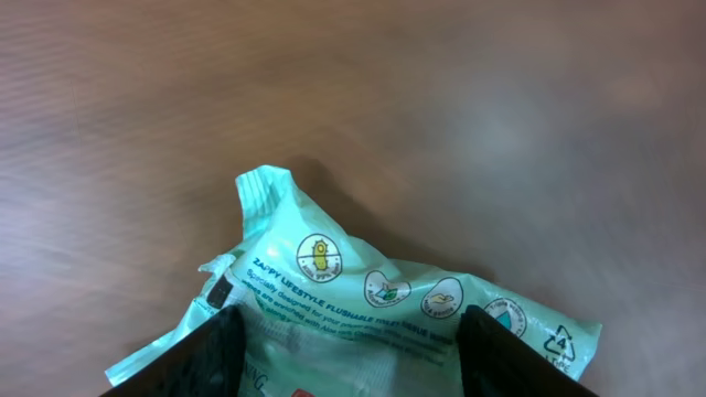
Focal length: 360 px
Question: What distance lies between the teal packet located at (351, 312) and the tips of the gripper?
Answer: 0.2 inches

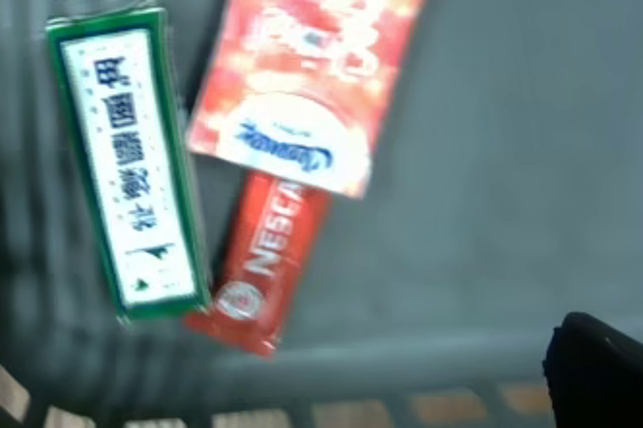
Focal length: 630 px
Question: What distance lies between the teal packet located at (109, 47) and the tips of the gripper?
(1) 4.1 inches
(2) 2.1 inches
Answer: (1) 4.1 inches

